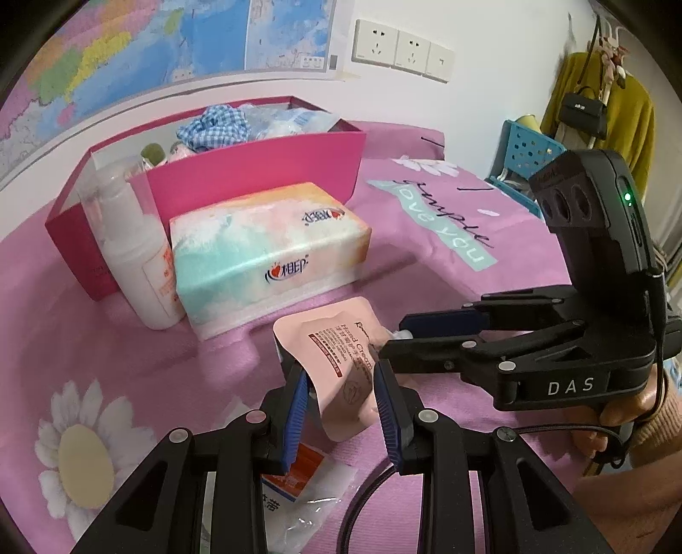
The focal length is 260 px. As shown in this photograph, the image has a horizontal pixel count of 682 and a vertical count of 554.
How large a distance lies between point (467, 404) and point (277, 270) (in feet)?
0.474

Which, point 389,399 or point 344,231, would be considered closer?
point 389,399

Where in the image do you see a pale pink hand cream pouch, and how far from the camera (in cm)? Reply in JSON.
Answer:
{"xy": [336, 362], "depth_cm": 12.1}

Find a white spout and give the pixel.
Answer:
[400,335]

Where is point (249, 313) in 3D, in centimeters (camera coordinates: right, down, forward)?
(-5.7, 0.9, 15.5)

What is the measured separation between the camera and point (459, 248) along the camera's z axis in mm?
255

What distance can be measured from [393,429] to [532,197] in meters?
0.862

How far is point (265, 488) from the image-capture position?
98 mm

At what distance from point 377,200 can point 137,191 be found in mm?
250

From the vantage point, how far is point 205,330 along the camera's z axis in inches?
5.66

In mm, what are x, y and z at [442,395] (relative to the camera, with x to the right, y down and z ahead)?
(63, 61, 150)

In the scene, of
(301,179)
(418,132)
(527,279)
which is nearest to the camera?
(301,179)

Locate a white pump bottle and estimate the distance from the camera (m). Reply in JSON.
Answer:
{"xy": [131, 255], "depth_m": 0.110}

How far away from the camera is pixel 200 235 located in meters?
0.138

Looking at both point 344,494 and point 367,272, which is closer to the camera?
point 344,494

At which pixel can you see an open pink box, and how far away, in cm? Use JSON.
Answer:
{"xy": [255, 179], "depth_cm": 18.1}

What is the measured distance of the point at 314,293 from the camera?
18.1cm

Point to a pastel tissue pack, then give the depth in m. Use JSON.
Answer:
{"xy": [264, 252], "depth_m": 0.139}

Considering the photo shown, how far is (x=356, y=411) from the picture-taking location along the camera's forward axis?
4.77 inches

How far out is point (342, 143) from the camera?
0.653ft

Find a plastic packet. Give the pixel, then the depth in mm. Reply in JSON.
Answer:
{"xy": [298, 477], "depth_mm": 106}

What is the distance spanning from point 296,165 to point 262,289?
4.46 inches

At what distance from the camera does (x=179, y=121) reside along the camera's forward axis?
0.217 meters
